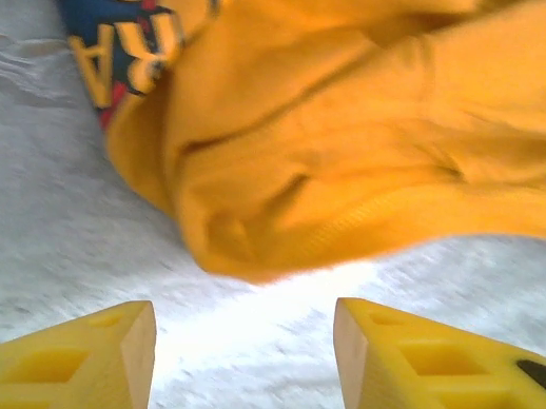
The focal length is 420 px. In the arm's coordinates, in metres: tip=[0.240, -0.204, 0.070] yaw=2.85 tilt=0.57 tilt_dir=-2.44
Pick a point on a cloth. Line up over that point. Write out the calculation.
Cloth: at (327, 88)
Where the gripper would land: (190, 270)
Offset right in the image ≈ 0.040 m
Offset up in the image ≈ 0.061 m
Image right, in the arm's axes = (cos(yaw), sin(yaw)) = (cos(2.85), sin(2.85)) = (-0.958, 0.287)
Image up, in the arm's axes = (-sin(yaw), cos(yaw)) = (-0.287, -0.958)
Move = offset right * image right + offset up * image up = 0.040 * (-0.958, 0.287) + 0.061 * (-0.287, -0.958) = (-0.056, -0.047) m
Target = tip + move = (0.240, -0.204) + (-0.056, -0.047) = (0.184, -0.251) m
Distance to move = sqrt((-0.056)^2 + (-0.047)^2) = 0.073 m
Lined up already (within 0.02 m)? 0.073 >= 0.02, so no
